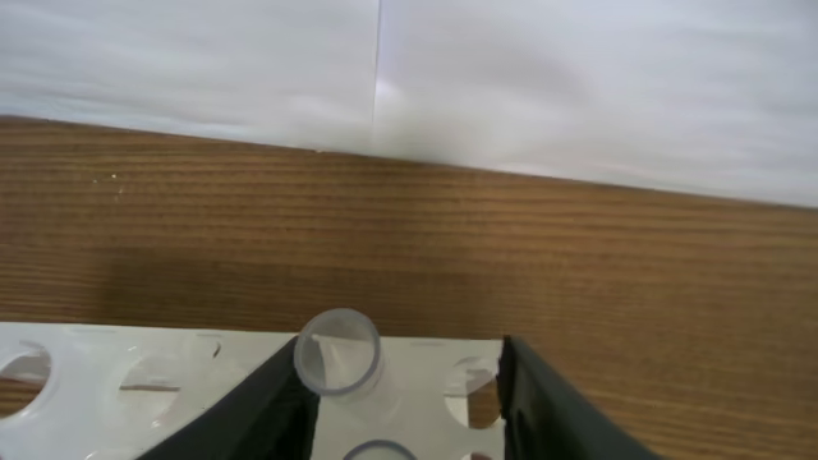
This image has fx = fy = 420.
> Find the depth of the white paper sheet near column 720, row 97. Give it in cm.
21.8cm
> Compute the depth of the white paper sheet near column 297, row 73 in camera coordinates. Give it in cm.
22.1cm
